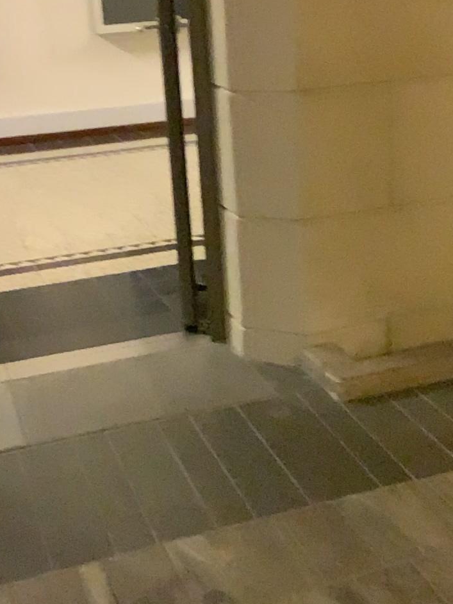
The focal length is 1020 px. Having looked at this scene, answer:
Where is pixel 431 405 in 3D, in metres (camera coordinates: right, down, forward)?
(0.63, 0.32, 3.10)

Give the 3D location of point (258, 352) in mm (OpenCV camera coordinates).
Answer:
(108, 171, 3456)

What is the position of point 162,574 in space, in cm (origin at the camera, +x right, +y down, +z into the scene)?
(-15, 63, 239)

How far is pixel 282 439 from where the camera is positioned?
116 inches

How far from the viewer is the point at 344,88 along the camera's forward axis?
3.17 m

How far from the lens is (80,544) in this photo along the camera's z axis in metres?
2.52

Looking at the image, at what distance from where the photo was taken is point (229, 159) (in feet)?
10.8

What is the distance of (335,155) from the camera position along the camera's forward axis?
3.23 meters

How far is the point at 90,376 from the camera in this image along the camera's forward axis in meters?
3.42

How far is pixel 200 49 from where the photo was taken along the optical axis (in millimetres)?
3330

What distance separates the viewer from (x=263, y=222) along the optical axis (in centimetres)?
331

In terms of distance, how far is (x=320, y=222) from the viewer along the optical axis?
10.8 ft
